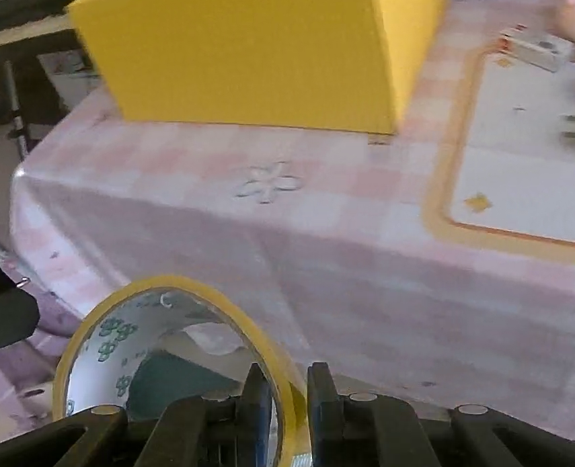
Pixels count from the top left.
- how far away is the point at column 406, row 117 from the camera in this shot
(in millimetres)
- 321 millimetres.
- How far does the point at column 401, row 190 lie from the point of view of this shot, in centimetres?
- 27.8 centimetres.
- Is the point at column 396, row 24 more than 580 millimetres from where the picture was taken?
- No.
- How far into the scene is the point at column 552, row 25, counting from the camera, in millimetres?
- 368 millimetres.
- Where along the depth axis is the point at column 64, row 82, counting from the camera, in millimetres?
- 1412 millimetres.
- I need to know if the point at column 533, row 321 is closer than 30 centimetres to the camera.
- Yes.
